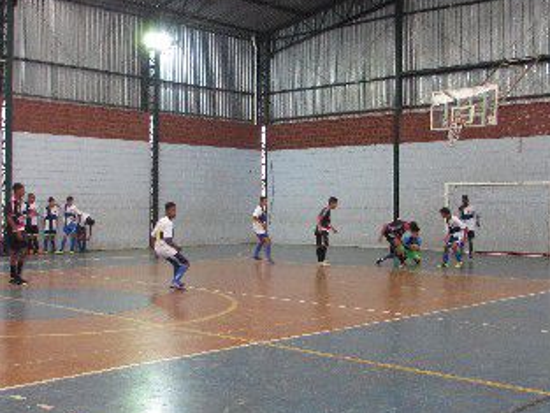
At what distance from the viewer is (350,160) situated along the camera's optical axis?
33109 millimetres

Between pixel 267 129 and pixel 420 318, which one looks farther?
pixel 267 129

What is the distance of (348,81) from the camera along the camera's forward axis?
3343cm

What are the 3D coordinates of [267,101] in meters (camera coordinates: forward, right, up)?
(35.93, -0.36, 5.04)

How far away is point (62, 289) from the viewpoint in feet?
52.0

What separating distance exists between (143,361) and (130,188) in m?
22.0

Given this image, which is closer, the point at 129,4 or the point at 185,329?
the point at 185,329

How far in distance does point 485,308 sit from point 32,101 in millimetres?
19074

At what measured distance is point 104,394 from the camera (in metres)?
7.28

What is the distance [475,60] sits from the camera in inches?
1177

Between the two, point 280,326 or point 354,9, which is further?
point 354,9

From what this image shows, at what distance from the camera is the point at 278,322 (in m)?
11.8

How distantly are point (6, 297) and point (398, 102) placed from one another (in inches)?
832

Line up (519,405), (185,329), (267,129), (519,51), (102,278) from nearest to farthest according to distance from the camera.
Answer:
(519,405)
(185,329)
(102,278)
(519,51)
(267,129)

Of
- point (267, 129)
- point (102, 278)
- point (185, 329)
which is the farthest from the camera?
point (267, 129)

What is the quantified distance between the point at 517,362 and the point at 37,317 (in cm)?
721

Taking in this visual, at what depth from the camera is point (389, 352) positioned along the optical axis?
31.4 feet

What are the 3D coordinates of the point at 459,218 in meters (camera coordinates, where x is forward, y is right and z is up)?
(23.86, 5.66, -0.37)

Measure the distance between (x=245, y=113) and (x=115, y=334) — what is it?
25864 millimetres

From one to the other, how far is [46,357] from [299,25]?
27.9m

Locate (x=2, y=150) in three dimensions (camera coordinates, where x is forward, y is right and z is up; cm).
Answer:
(2614, -969, 200)

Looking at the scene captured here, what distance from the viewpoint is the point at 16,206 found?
17072 millimetres

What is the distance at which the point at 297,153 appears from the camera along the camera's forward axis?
34.8m
